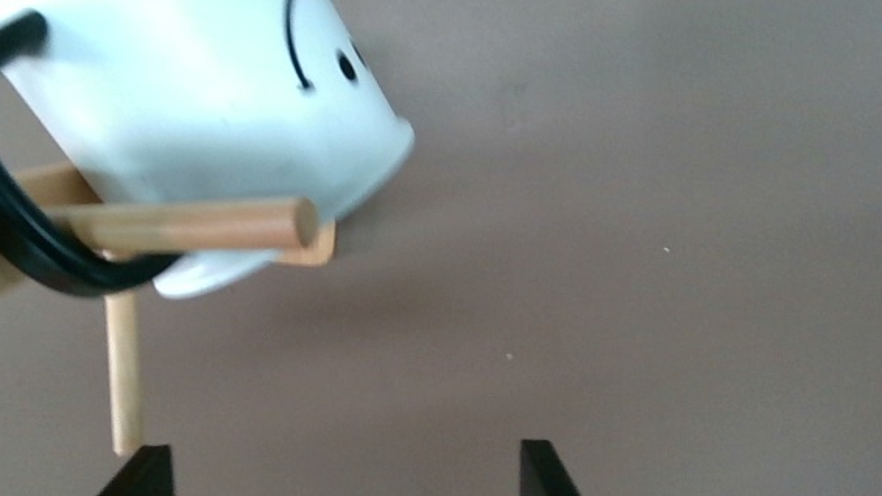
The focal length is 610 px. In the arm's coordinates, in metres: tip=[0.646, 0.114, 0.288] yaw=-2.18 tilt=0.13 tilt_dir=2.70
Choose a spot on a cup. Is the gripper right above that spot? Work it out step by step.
Cup: at (194, 70)
Spot straight below the gripper: (365, 227)
Error right in the image ≈ -0.033 m
Error up in the image ≈ 0.103 m
Image right, in the arm's axes = (cos(yaw), sin(yaw)) = (cos(-2.18), sin(-2.18)) = (-0.572, -0.820)
Image up, in the arm's axes = (-sin(yaw), cos(yaw)) = (0.820, -0.572)
Move = error right × image right + error up × image up = -0.033 × (-0.572, -0.820) + 0.103 × (0.820, -0.572) = (0.103, -0.032) m
Target = tip + move = (0.646, 0.114) + (0.103, -0.032) = (0.749, 0.082) m
Distance to move = √(0.103² + (-0.032)²) = 0.108 m
Lined up (within 0.02 m)? 0.108 ≥ 0.02, so no
